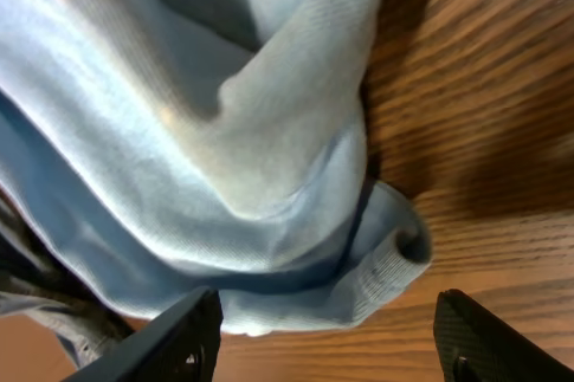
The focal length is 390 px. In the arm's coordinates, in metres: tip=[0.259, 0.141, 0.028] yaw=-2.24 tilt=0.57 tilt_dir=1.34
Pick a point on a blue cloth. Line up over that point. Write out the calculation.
Blue cloth: pixel (184, 84)
Where the gripper would land: (350, 272)
Gap right in the image ≈ -0.044 m
Gap up in the image ≈ 0.046 m
Image right, in the arm's axes = (cos(yaw), sin(yaw)) = (cos(-2.24), sin(-2.24)) = (-0.620, -0.784)
Image up, in the arm's axes = (-sin(yaw), cos(yaw)) = (0.784, -0.620)
Move = gap right · image right + gap up · image up = -0.044 · (-0.620, -0.784) + 0.046 · (0.784, -0.620) = (0.063, 0.006) m
Goal = tip + move = (0.259, 0.141) + (0.063, 0.006) = (0.322, 0.147) m
Length of the move = √(0.063² + 0.006²) = 0.063 m
Lined up before the move (within 0.02 m)? 0.063 ≥ 0.02, so no
